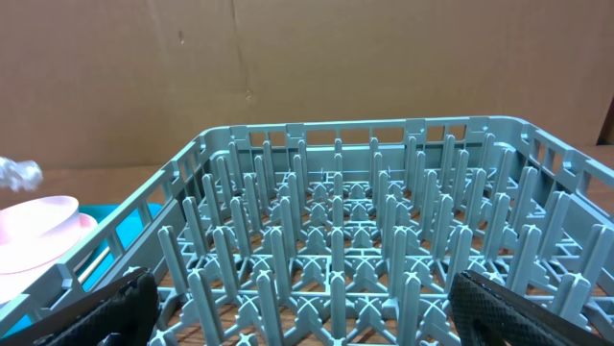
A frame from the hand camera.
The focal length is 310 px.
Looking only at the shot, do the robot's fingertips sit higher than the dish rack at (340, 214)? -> No
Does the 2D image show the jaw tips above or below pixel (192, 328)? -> Above
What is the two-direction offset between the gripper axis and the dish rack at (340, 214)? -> Right: 4.3 cm, then down: 14.3 cm
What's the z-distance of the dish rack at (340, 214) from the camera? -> 39.5 cm
